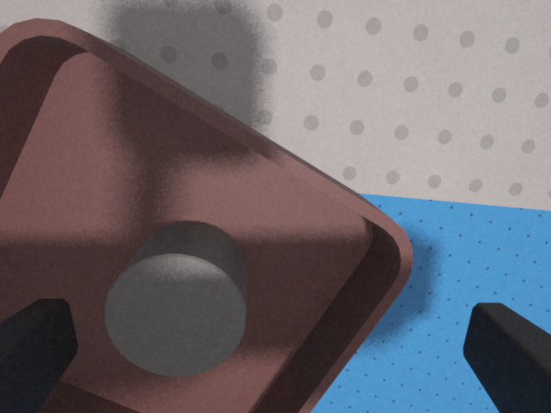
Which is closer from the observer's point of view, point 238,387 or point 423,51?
point 423,51

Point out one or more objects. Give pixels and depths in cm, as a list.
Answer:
- tray (156,173): 10.9 cm
- cylinder (180,301): 9.1 cm

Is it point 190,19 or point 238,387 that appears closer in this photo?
point 190,19

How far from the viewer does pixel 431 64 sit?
0.110m

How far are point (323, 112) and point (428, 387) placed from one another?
11.9cm

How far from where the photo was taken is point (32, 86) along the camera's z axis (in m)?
0.093

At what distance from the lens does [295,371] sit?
0.124 meters

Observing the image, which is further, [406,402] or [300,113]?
[406,402]

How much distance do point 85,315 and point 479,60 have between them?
0.506 feet

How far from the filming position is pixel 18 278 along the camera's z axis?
0.115 meters

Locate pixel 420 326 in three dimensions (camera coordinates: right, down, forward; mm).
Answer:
(56, 46, 135)

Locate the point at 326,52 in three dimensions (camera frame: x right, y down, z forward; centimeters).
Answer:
(1.6, -4.7, 10.6)

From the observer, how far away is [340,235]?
0.119 metres

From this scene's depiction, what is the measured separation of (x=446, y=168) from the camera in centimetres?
11.9

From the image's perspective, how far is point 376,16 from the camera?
105mm

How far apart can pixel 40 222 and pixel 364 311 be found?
10.5 cm

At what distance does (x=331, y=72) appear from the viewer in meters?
0.108

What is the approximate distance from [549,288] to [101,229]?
16.5 cm
